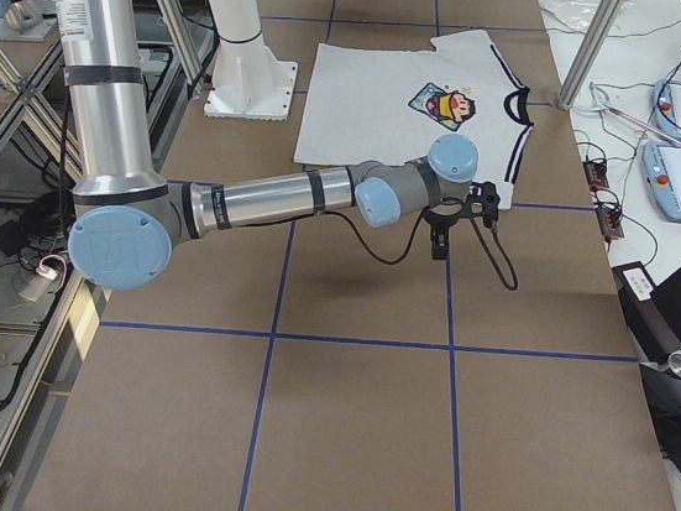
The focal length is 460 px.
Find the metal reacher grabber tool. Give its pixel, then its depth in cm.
(600, 98), 162.0 cm
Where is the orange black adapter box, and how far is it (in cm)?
(595, 171), 138.3 cm
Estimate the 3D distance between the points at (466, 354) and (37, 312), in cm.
171.7
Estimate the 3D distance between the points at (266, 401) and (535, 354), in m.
0.59
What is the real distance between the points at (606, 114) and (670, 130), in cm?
19.8
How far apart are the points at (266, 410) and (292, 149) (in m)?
0.71
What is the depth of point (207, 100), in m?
1.45
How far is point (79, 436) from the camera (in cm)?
90.6
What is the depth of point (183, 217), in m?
0.73
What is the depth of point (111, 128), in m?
0.57
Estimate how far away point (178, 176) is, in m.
1.28
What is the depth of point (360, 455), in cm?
88.6
